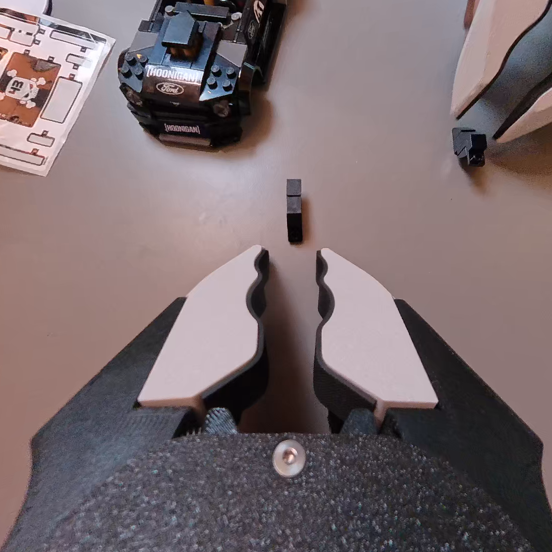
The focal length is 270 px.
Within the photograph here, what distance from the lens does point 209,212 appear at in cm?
15.9

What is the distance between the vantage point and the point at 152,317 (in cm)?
15.0

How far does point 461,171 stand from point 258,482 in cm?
17.5

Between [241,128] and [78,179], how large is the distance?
4.06 inches

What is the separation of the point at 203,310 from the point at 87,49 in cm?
21.8

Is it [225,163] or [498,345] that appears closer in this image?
[498,345]

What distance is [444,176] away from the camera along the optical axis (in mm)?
147

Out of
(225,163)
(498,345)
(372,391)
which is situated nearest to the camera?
(372,391)

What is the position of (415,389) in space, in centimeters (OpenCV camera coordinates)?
(3.4, 2.7, 6.4)

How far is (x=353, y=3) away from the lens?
178mm

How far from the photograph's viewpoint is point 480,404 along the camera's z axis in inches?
2.36

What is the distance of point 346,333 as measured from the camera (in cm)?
8.0

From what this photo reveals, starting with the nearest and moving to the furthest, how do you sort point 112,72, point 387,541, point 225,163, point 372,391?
1. point 387,541
2. point 372,391
3. point 225,163
4. point 112,72

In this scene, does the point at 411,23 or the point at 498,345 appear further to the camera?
the point at 411,23

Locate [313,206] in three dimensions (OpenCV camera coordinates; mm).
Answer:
(22, -40, 153)

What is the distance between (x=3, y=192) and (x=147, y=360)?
0.182 meters

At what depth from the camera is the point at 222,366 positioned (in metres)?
0.071

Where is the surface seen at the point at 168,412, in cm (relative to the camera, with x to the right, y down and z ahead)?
(-2.3, 3.0, 6.2)

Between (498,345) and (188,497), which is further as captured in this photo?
(498,345)

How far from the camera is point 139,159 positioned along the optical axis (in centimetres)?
17.1

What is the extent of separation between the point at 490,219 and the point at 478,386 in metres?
0.117

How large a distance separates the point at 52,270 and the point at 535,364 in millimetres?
257

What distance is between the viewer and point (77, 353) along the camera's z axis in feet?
0.493
